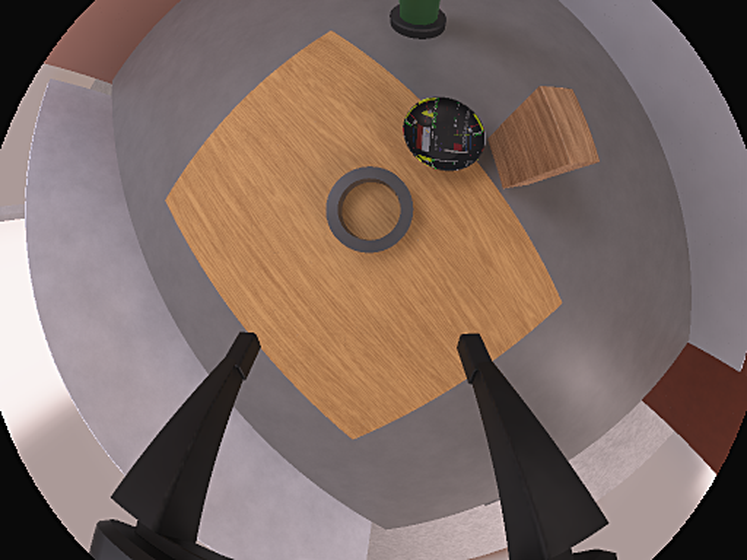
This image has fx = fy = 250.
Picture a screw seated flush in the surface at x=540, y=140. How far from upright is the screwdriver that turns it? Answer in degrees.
90 degrees
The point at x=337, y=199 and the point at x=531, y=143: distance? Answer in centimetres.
23 cm
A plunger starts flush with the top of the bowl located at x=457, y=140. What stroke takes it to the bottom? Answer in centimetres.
3 cm
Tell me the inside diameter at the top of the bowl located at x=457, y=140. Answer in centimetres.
10 cm
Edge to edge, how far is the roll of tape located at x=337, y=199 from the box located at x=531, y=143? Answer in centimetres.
13 cm
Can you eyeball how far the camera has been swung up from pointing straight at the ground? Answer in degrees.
12 degrees
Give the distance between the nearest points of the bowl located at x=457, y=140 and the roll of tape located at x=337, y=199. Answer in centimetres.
3 cm
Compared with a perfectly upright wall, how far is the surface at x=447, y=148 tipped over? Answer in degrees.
90 degrees
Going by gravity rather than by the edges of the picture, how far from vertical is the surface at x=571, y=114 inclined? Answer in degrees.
90 degrees
